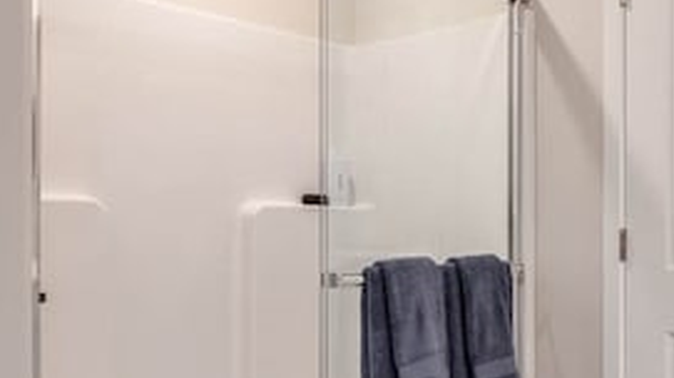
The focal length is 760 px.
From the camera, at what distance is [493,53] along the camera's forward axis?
238 cm

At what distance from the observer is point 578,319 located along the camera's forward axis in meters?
2.27

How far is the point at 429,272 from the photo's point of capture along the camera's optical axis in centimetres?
206

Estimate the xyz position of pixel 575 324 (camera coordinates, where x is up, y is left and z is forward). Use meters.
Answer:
(-0.43, -0.75, 2.27)

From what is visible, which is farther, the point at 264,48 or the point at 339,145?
the point at 264,48

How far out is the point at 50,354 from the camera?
2.33 m

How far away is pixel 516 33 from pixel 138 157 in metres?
1.26

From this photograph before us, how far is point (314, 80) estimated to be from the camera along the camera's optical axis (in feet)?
9.10

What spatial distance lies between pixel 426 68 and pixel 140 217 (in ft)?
3.32

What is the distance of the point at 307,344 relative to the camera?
103 inches

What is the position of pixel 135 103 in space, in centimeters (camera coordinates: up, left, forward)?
(26, 60, 258)

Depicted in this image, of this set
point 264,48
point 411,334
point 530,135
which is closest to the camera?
point 411,334

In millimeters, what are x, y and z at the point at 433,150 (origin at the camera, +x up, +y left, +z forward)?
(114, -291, 2230)

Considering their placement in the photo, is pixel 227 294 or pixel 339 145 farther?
pixel 227 294

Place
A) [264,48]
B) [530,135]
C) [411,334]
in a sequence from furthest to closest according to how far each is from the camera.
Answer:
[264,48], [530,135], [411,334]

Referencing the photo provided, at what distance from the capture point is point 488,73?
2.36 m

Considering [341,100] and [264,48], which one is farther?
[264,48]

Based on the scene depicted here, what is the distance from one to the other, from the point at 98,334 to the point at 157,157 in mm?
579

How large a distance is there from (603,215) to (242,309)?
128cm

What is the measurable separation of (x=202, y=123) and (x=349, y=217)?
862 mm

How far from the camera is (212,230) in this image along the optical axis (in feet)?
8.85

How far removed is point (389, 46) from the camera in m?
2.16

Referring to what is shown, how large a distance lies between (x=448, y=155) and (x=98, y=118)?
1.05 metres
